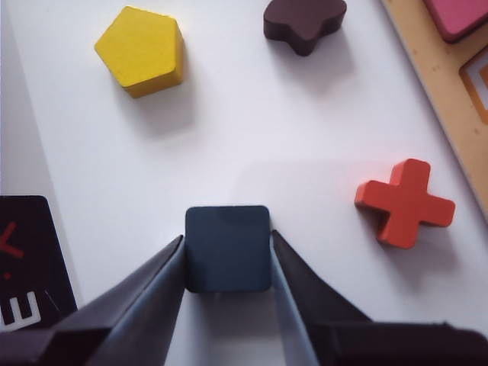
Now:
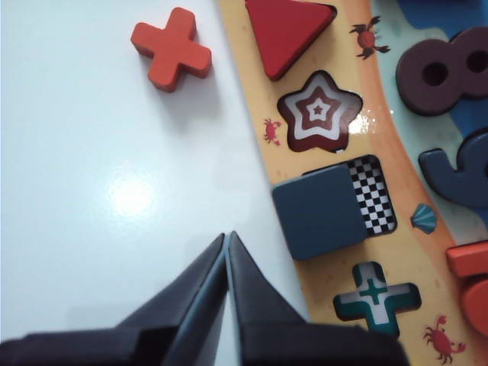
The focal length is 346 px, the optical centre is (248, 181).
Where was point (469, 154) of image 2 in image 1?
out of view
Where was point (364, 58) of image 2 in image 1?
out of view
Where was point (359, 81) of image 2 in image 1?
out of view
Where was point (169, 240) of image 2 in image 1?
out of view
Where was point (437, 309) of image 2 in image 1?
out of view
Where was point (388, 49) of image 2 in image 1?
out of view
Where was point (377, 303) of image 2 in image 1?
out of view
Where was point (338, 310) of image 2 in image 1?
out of view
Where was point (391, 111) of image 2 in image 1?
out of view
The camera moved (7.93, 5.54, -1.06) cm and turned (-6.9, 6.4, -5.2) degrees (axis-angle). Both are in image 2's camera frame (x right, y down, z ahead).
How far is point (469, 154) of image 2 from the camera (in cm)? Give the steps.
Same point in image 1: out of view, so can't triangulate
Estimated depth ≈ 12.9 cm
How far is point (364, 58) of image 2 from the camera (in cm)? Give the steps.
Same point in image 1: out of view, so can't triangulate
Estimated depth ≈ 14.2 cm
